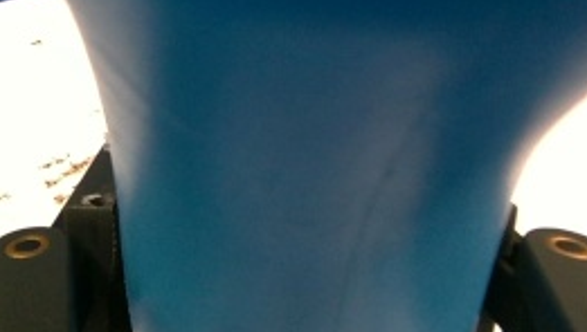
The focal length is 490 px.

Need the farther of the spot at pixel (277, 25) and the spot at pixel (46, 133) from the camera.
My answer is the spot at pixel (46, 133).
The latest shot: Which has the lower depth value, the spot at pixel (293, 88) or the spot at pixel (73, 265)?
the spot at pixel (293, 88)
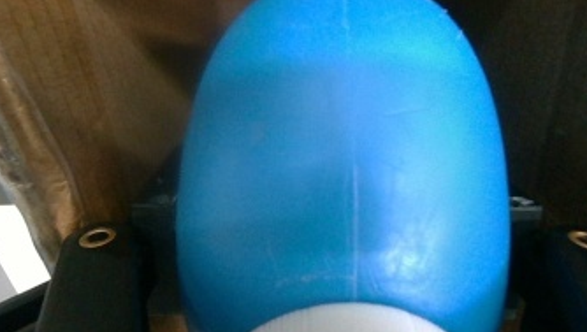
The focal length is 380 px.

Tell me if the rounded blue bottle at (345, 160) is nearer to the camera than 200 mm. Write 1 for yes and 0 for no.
1
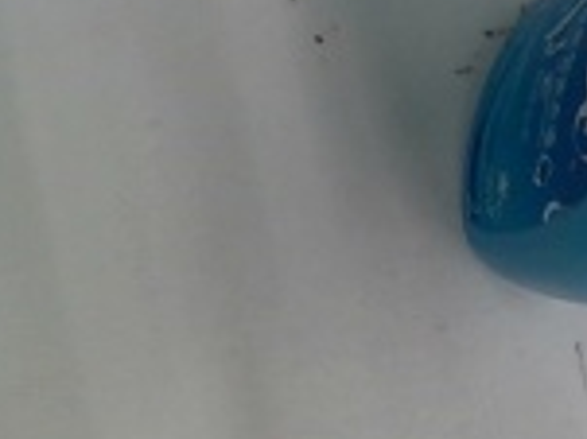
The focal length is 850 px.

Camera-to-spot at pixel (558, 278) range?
Approximately 201 mm.
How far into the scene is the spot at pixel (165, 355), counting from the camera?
That's 229 mm.
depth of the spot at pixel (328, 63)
About 237 mm.
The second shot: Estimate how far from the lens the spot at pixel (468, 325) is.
Close to 66 mm.
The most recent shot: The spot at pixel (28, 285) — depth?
Depth: 225 mm.
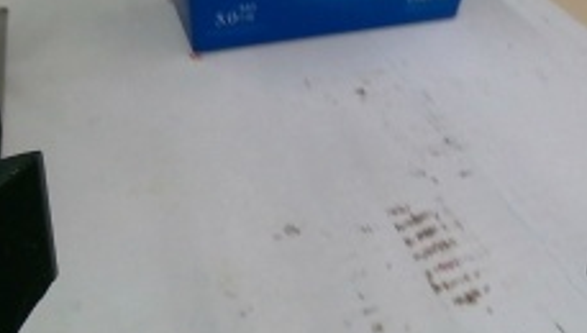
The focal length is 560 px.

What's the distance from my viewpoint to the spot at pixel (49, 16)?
It's 473 mm away.
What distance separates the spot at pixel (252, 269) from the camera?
I'd say 308 mm.
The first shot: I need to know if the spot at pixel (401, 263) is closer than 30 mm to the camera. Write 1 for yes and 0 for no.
0
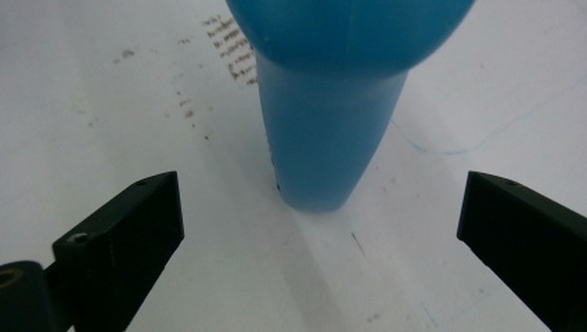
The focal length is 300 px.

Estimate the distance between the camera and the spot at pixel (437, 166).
I'd say 189 mm.
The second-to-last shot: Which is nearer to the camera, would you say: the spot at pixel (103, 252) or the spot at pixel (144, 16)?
The spot at pixel (103, 252) is closer.
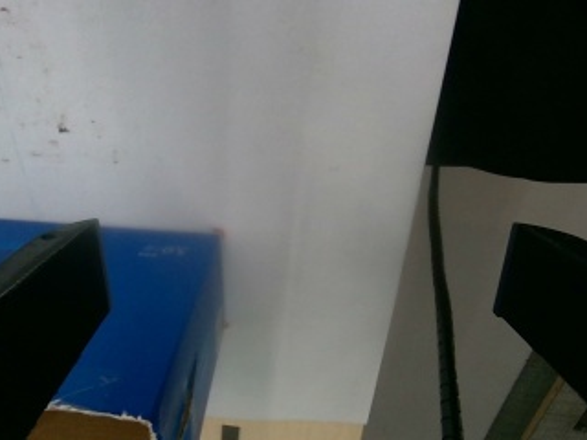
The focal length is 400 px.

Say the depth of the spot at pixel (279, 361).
Roughly 371 mm.
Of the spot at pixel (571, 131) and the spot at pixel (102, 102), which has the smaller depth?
The spot at pixel (102, 102), it seems.
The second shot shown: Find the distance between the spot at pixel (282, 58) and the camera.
That's 69 mm.
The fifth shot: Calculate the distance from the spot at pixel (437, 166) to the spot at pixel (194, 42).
That's roughly 195 mm.
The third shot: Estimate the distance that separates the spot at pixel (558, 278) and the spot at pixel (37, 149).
~138 mm
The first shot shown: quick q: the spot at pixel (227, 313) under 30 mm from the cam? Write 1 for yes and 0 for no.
0
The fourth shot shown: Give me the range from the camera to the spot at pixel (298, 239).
Depth: 325 mm.
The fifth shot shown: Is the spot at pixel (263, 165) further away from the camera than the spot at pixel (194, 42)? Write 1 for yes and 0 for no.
0
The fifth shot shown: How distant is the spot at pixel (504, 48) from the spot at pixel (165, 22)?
Looks like 254 mm.
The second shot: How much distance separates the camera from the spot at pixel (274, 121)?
About 67 mm from the camera.
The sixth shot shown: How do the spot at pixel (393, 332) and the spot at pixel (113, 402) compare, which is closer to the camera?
The spot at pixel (113, 402) is nearer.
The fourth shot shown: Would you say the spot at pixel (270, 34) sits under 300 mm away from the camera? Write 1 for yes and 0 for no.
0
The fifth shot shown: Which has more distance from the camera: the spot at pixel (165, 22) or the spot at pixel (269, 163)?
The spot at pixel (165, 22) is the more distant one.
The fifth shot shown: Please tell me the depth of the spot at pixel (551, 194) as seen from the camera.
It's about 180 mm away.
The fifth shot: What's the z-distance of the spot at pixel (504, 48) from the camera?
It's about 214 mm away.
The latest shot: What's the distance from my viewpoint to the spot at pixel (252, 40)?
It's roughly 245 mm from the lens.
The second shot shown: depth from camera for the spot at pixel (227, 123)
The depth is 70 mm.
